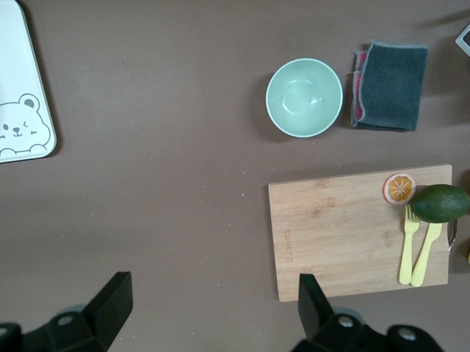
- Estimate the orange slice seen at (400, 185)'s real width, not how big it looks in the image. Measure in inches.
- 2.3 in or so.
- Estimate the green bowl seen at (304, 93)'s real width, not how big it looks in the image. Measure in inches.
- 4.6 in or so.
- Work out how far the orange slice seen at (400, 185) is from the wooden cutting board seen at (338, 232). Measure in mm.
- That's roughly 137 mm.
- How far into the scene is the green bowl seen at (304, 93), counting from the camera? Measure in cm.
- That's 47.2 cm.
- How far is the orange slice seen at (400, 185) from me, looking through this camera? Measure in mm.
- Close to 499 mm.
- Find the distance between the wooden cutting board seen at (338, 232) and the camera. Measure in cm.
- 52.1 cm, roughly.
